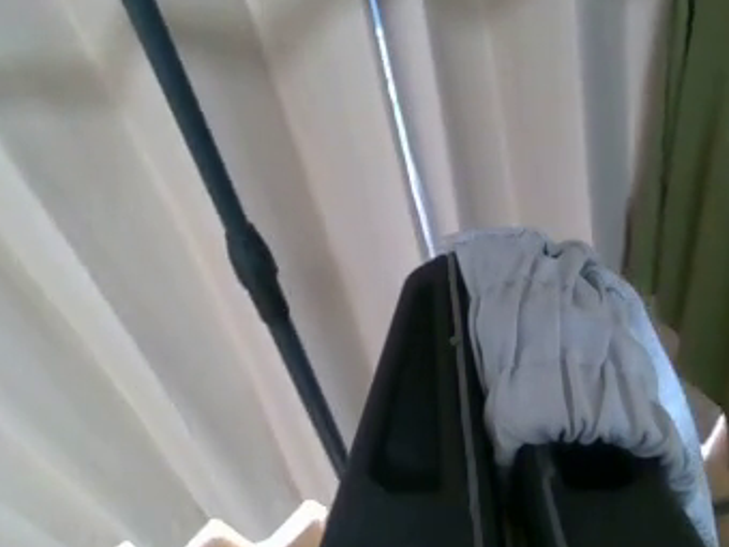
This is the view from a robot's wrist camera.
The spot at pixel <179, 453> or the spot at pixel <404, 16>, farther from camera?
spot at pixel <179, 453>
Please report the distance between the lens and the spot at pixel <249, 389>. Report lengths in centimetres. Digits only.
108.9
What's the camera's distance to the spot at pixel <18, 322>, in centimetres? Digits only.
94.2
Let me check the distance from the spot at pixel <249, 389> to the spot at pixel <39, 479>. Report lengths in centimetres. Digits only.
37.9
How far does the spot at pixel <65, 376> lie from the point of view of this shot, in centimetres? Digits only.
101.8
